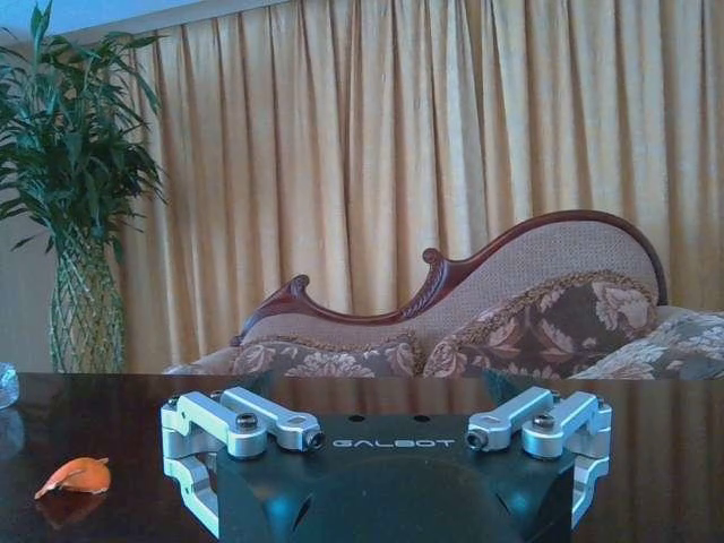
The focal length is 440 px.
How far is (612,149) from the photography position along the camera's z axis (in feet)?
6.76

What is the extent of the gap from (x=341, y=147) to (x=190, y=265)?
1118mm

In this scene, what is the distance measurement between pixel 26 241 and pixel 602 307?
8.714ft

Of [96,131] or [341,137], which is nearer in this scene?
[96,131]

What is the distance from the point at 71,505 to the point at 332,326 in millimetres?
1485

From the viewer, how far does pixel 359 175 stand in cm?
235.9

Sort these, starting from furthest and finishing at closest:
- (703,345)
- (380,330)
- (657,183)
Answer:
(657,183) > (380,330) > (703,345)

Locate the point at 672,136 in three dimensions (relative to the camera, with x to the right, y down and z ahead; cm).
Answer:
(143.3, -62.6, 199.1)

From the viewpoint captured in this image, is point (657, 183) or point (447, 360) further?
point (657, 183)

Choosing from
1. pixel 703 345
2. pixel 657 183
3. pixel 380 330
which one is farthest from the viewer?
pixel 657 183

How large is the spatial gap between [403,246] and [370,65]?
960 mm

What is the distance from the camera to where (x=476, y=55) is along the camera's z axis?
2.18 metres

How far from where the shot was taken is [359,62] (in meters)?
2.31

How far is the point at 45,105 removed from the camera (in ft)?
6.11

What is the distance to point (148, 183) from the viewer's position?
7.258 feet

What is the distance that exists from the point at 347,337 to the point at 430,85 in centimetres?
135.0

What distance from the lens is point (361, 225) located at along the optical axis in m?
2.38

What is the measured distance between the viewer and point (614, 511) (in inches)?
11.13

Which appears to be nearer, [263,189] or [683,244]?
[683,244]

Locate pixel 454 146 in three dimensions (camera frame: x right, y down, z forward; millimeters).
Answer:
(480, -630, 2181)

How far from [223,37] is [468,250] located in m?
1.80

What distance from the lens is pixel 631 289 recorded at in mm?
1356

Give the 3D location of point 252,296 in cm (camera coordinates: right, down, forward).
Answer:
(-59.4, 13.1, 253.5)
